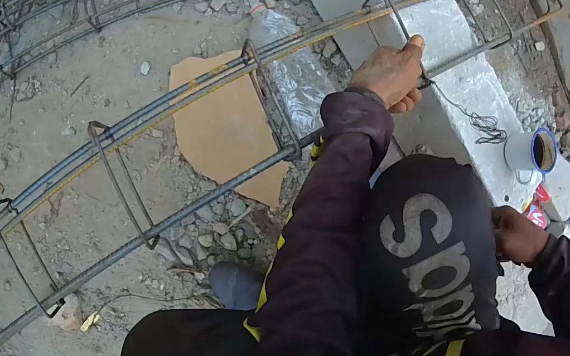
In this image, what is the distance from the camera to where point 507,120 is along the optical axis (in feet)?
1.654

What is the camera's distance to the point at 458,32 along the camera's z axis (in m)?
0.478

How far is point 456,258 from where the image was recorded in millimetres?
230

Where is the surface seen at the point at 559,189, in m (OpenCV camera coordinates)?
(0.733, 0.047, 0.713)

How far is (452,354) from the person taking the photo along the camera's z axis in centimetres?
26.7

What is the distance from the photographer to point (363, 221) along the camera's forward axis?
0.973ft

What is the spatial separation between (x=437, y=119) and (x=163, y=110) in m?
0.408

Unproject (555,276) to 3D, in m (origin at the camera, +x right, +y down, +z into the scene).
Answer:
(0.320, 0.134, 0.314)

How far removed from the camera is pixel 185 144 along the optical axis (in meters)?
0.593

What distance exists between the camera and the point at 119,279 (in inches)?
22.42

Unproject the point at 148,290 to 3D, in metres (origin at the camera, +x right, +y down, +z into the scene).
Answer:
(-0.265, 0.206, 0.582)

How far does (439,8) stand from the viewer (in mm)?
470

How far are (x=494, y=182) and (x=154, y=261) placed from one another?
615 mm

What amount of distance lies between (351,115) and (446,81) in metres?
0.275

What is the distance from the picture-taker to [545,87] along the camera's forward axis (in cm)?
73.3

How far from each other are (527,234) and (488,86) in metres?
0.278

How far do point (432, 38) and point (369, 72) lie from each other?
23.4cm
